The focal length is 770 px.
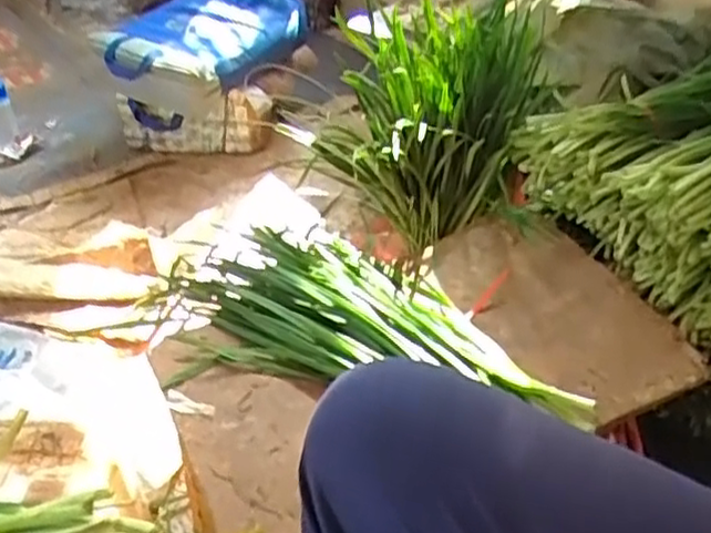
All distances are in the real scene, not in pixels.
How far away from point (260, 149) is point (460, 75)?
868 mm

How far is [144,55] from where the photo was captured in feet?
5.033

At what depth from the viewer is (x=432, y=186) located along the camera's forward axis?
3.298 feet

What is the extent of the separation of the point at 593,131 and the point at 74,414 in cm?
82.2

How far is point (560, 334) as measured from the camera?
0.789 m

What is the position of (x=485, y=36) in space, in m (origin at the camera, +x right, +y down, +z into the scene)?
(0.160, -0.283, 0.945)

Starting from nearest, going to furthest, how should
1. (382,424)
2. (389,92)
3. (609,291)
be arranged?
1. (382,424)
2. (609,291)
3. (389,92)

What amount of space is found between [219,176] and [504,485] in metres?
1.319

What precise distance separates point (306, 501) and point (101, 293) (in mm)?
1019

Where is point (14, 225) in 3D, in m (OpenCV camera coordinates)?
(-0.669, -0.080, 1.522)

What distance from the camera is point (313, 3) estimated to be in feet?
6.945

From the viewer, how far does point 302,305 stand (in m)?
0.775

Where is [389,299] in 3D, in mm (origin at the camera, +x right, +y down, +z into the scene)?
(34, 33, 766)

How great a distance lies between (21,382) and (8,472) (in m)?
0.618

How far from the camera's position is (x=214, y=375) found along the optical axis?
29.39 inches

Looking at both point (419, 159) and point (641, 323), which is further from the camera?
point (419, 159)

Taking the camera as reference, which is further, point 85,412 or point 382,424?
point 85,412

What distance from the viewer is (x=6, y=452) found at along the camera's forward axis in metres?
0.605

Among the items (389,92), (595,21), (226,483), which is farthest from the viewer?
(595,21)

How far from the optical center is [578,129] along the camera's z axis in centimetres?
89.3

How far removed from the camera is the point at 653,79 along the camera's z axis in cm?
111.1

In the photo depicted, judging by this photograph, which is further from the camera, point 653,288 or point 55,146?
point 55,146

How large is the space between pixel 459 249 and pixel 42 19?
6.936ft
